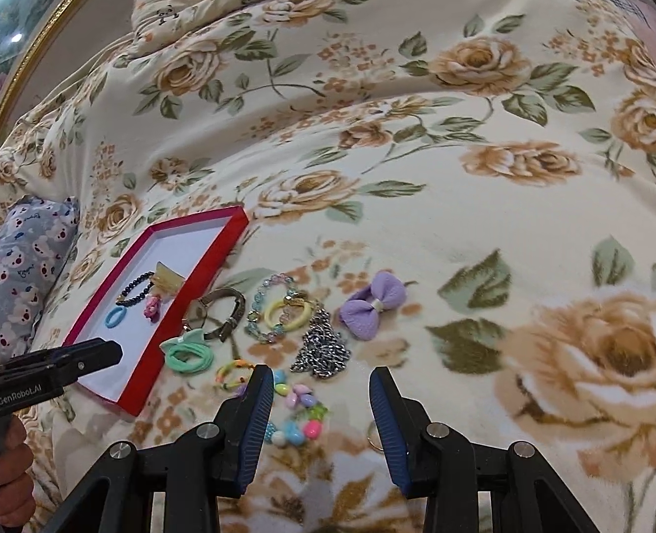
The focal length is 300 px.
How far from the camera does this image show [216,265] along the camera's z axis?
0.332 m

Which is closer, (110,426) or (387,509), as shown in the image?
(387,509)

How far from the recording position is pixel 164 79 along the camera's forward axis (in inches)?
19.78

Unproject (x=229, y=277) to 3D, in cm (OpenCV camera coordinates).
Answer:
(-10.6, 1.0, 31.6)

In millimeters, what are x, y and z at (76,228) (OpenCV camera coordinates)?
(-758, -137, 683)

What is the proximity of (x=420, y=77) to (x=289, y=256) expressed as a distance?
0.416 metres

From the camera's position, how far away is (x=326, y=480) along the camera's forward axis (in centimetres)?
13.0

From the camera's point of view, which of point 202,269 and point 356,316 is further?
point 202,269

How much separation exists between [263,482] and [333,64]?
2.001ft

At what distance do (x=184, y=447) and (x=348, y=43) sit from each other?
2.031 ft

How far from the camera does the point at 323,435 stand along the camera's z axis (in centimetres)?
15.3

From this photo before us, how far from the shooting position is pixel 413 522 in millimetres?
100

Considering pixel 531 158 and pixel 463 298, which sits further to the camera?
pixel 531 158

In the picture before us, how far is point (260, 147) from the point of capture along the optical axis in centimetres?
54.8

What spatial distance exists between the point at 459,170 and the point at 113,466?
36.7cm

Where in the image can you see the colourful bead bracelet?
[301, 416]

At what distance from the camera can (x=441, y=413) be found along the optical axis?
0.465 feet

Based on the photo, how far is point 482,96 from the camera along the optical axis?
41.8 centimetres
